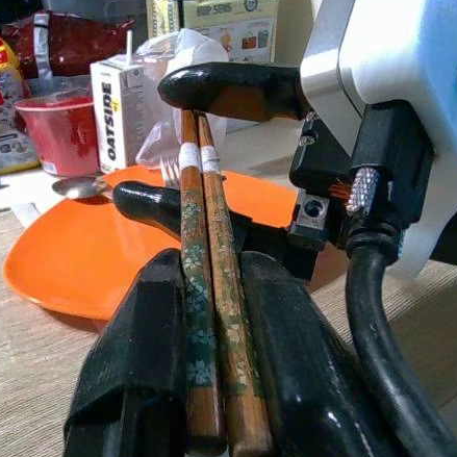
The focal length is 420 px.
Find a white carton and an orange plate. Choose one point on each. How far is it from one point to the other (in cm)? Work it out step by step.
White carton: pixel (118, 81), depth: about 40.6 cm
Orange plate: pixel (76, 261), depth: about 31.0 cm
Gap across the image: about 16.7 cm
Depth gap = 40.6 - 31.0 = 9.6 cm
Total distance = sqrt(gap across the image^2 + depth gap^2) = sqrt(16.7^2 + 9.6^2) = 19.3 cm
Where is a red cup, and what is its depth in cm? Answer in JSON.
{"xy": [59, 121], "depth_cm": 45.4}
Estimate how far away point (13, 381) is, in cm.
22.2
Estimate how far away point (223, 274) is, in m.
0.083
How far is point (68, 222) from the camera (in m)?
0.366
